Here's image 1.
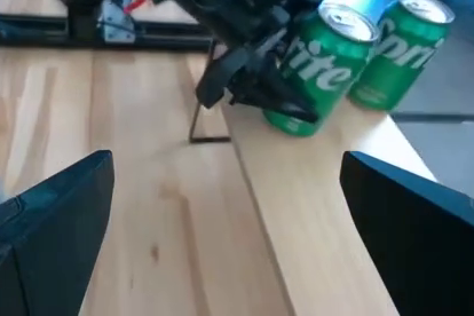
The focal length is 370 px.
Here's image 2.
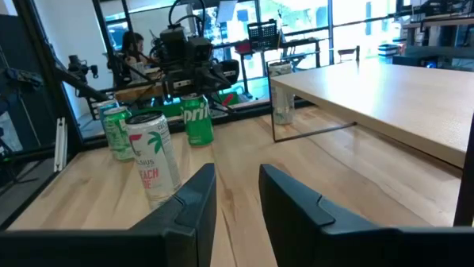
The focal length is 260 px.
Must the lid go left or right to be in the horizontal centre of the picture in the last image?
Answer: right
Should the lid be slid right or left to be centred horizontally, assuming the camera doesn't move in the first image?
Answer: left
